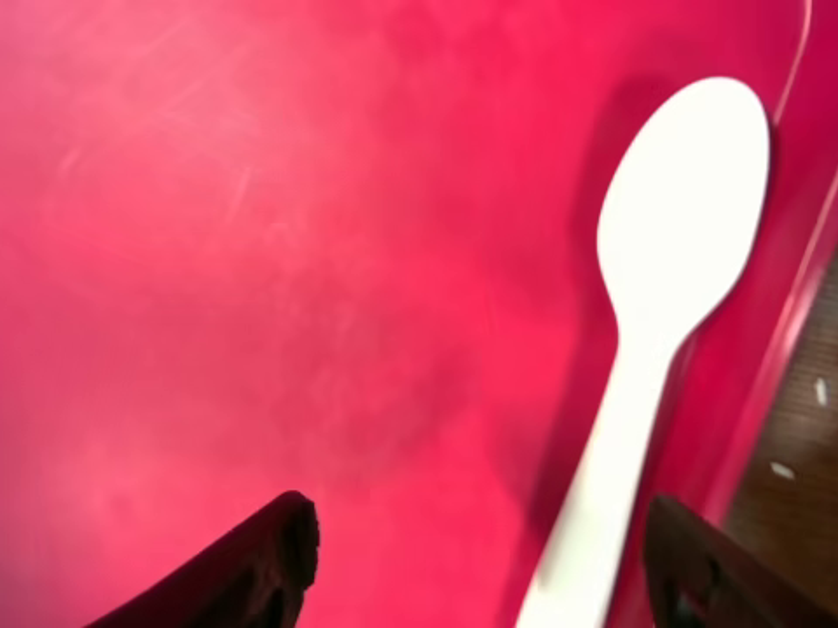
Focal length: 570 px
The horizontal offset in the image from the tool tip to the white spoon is 4.6 centimeters to the right.
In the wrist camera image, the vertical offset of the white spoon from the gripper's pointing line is 4.3 centimeters up.
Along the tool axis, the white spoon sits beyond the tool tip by 5.2 centimeters.
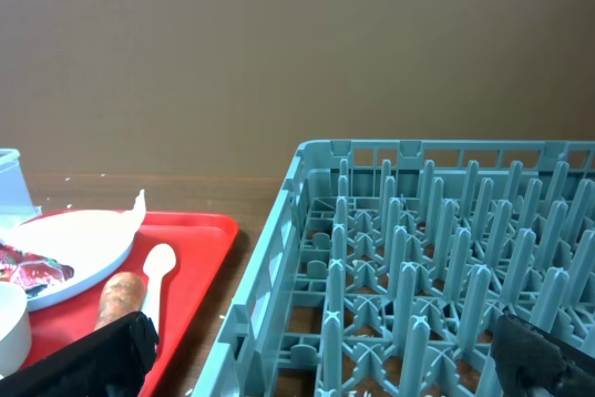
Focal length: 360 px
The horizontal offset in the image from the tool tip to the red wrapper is 33.4 centimeters to the left.
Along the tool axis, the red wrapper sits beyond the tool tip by 23.3 centimeters.
